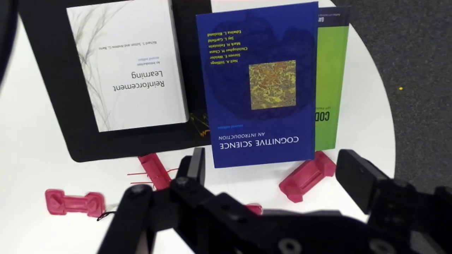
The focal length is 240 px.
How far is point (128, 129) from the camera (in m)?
0.549
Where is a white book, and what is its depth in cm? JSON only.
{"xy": [130, 67], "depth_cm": 46.9}
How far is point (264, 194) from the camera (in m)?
0.615
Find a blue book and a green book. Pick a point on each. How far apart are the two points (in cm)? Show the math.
Blue book: at (261, 84), depth: about 39.9 cm
Green book: at (330, 77), depth: about 43.2 cm
Offset in the image plane: about 13.0 cm
Depth offset = 43.2 - 39.9 = 3.3 cm
Total distance = sqrt(offset in the image plane^2 + depth offset^2) = sqrt(13.0^2 + 3.3^2) = 13.4 cm
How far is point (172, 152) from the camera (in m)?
0.567
